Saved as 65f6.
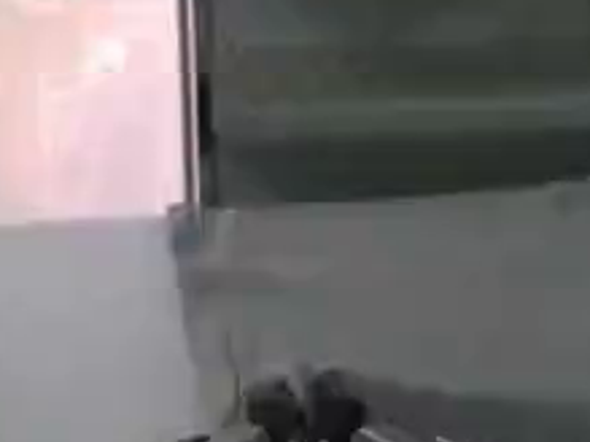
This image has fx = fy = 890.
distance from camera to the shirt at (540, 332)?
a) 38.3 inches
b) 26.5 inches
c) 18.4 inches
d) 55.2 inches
c
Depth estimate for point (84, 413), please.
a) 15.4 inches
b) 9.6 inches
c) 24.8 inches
a
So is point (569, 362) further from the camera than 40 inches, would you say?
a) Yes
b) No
b
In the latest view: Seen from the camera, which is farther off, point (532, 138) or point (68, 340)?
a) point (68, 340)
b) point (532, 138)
b
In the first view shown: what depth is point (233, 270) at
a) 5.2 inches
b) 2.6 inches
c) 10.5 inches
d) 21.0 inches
d
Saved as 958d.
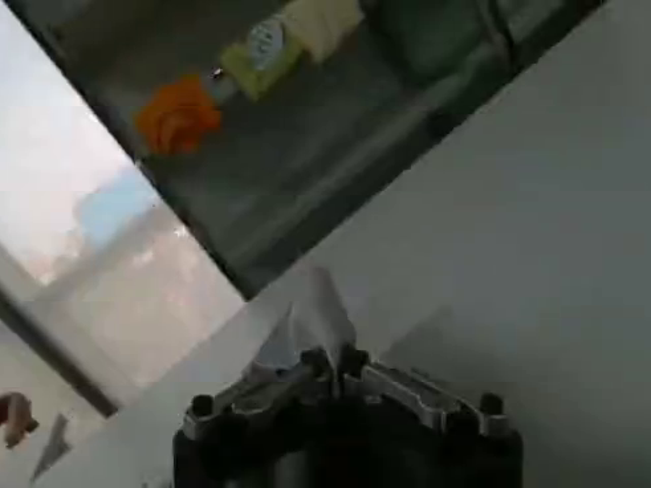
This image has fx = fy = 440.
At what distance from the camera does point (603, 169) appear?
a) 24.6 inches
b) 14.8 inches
b
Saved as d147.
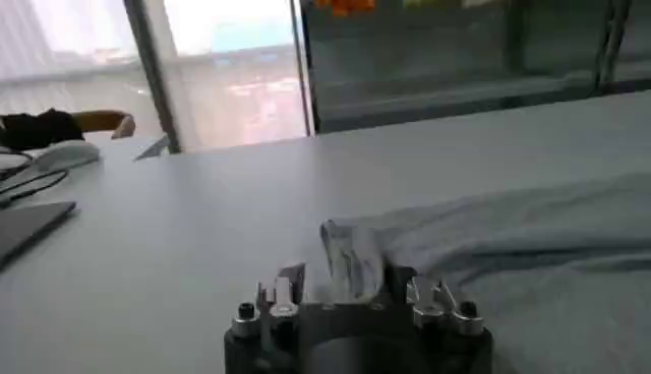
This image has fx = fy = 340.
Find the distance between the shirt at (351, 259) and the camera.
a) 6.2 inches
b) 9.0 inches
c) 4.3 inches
b
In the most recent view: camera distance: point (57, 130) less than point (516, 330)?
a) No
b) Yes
a
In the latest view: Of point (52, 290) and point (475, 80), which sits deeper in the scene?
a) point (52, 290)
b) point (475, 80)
b
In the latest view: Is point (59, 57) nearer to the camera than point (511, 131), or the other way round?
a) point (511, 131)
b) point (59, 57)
a
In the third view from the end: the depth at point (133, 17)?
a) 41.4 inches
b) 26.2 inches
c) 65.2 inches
c
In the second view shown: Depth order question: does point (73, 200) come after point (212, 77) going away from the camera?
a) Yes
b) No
a
